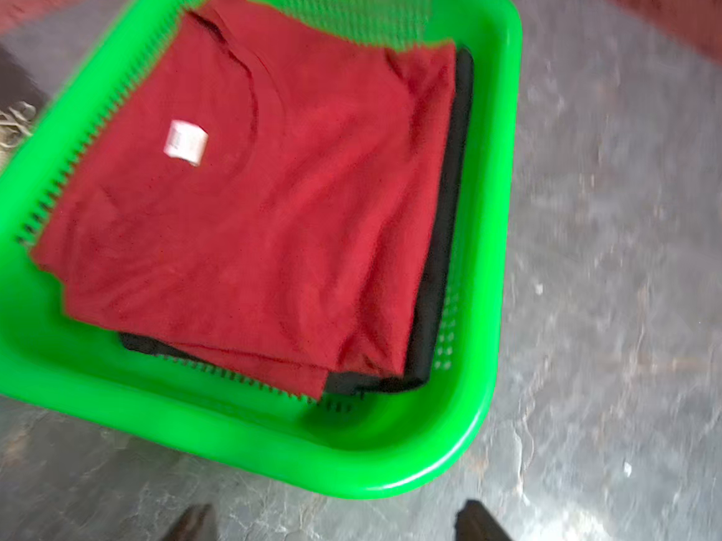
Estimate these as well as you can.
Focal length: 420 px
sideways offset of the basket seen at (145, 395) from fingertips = left by 0.083 meters
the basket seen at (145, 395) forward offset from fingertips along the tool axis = 0.081 meters
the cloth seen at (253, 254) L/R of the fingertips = left
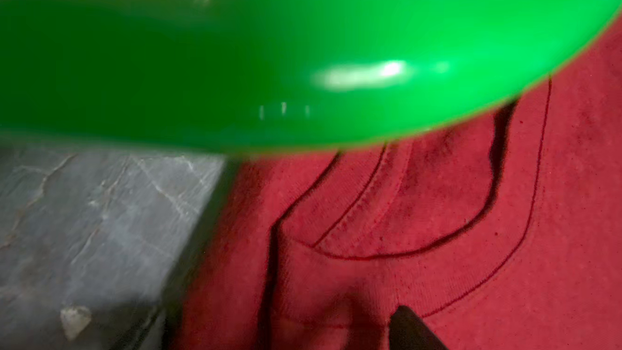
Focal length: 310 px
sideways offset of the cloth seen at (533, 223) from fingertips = right by 0.102 meters
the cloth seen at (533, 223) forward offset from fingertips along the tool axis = 0.035 meters
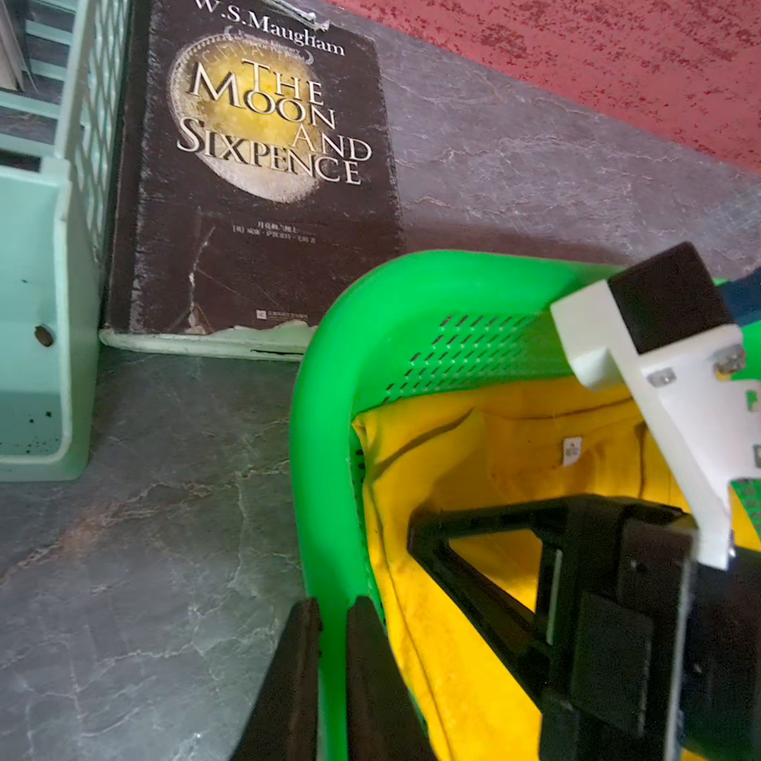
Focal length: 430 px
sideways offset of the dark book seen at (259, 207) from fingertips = left by 0.039 meters
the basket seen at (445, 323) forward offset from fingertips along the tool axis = 0.080 meters
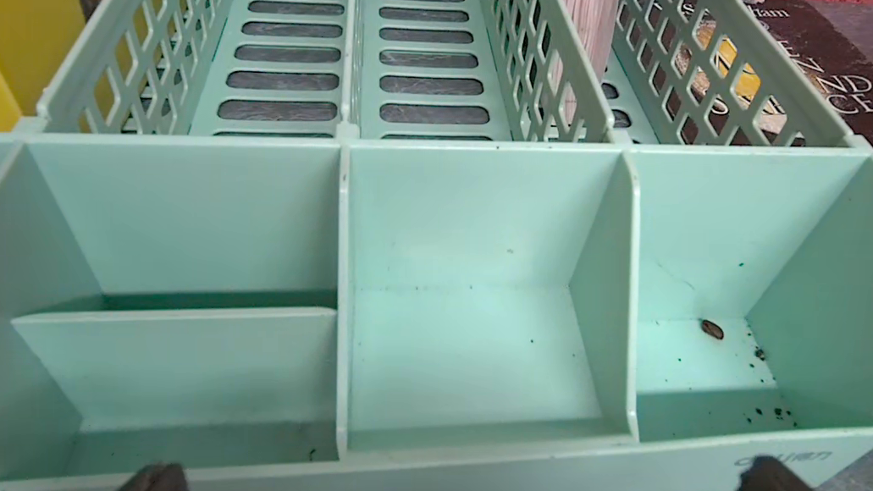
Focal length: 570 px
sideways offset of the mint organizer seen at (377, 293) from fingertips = left by 0.028 meters
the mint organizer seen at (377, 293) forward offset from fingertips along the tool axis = 0.093 meters
